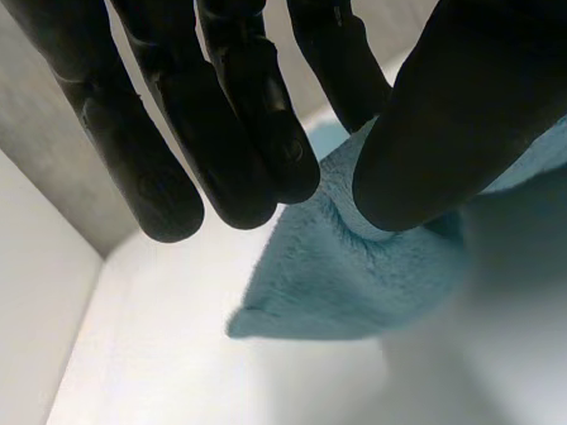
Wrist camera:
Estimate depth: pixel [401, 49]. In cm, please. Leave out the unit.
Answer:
69.8
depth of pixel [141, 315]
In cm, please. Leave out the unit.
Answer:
48.8
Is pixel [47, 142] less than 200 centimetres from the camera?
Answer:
Yes.
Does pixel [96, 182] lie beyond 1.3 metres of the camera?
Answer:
No.
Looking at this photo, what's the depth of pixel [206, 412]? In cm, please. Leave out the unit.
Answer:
30.8
